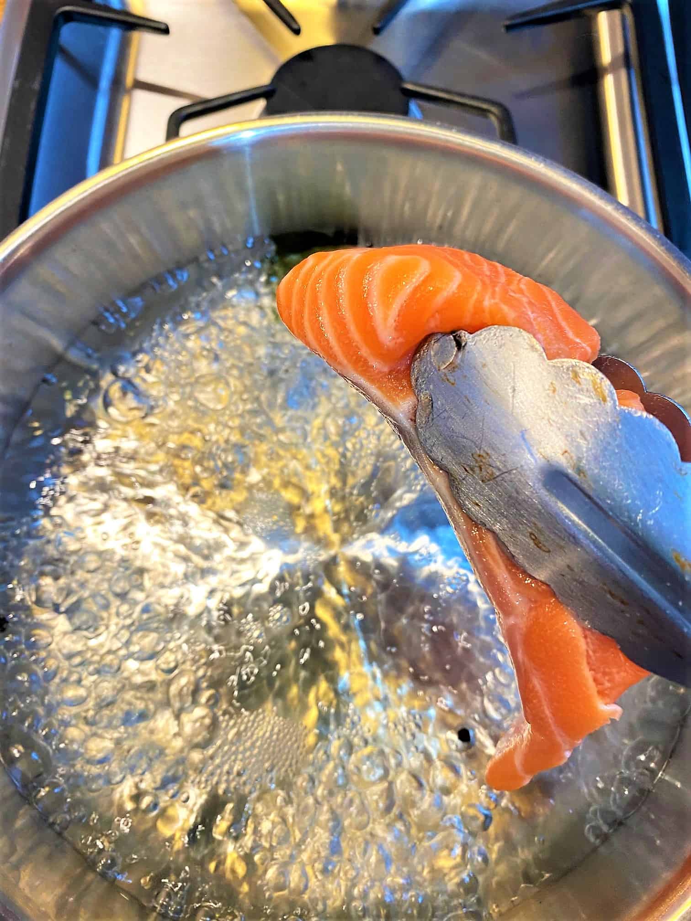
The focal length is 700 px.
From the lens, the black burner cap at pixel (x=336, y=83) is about 30cm away.
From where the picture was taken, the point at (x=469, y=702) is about 26cm away.
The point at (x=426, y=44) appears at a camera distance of 32cm.
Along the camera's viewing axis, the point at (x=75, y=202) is 25cm out.
